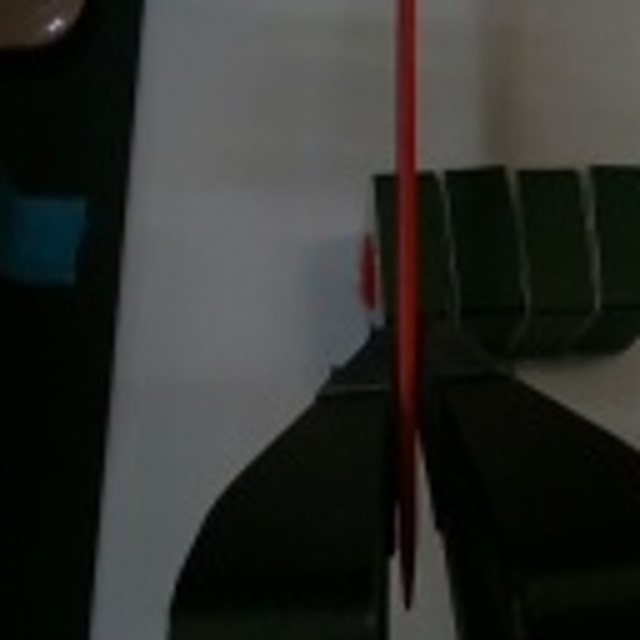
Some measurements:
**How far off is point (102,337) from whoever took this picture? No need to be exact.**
9 in.

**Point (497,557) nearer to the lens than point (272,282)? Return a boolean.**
True

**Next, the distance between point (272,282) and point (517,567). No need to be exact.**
7 in.

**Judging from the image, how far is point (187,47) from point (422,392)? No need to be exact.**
7 in.

